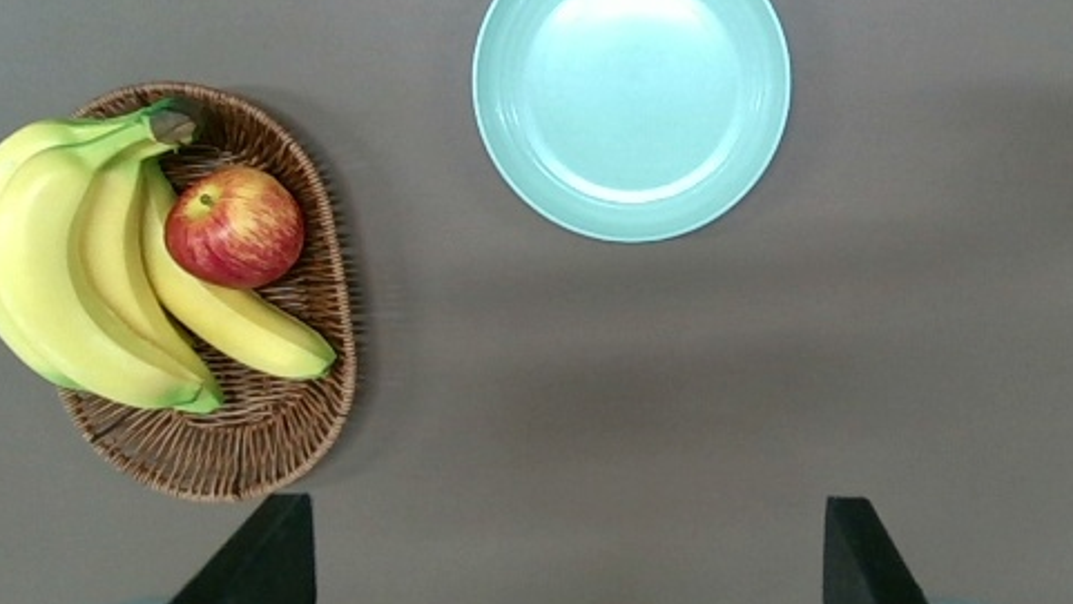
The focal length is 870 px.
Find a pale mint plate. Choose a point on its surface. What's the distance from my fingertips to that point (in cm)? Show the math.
Where the fingertips would meet: at (572, 514), depth ~ 16.4 cm
Pale mint plate: at (632, 54), depth ~ 55.0 cm
Ahead = object depth - fingertip depth = 55.0 - 16.4 = 38.6 cm
Right of the fingertips ~ 1.4 cm
Down from the fingertips ~ -14.7 cm
Total distance = sqrt(ahead**2 + right**2 + down**2) = sqrt(38.6**2 + 1.4**2 + (-14.7)**2) = 41.3 cm
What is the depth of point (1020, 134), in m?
0.555
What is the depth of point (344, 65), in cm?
56.4
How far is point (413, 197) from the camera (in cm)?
57.5
